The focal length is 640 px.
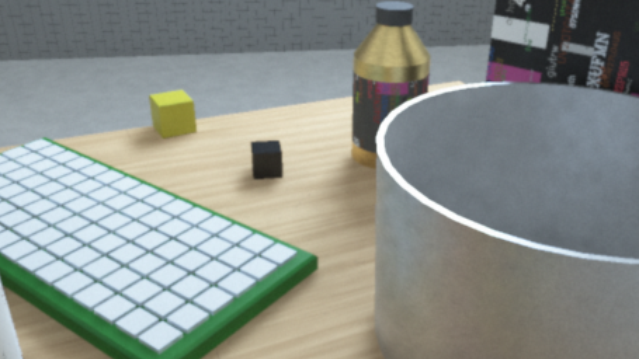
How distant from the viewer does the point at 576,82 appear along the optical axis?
1.364ft

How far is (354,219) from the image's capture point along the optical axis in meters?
0.478

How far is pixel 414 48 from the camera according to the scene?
0.512 meters

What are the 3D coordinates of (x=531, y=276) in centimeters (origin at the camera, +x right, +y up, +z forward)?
(8.3, -3.8, 24.6)

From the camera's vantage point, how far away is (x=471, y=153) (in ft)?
1.377

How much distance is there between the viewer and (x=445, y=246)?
268mm

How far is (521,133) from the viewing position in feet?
1.371

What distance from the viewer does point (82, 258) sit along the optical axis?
0.406m

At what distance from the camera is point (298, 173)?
544mm

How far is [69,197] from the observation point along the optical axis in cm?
47.5
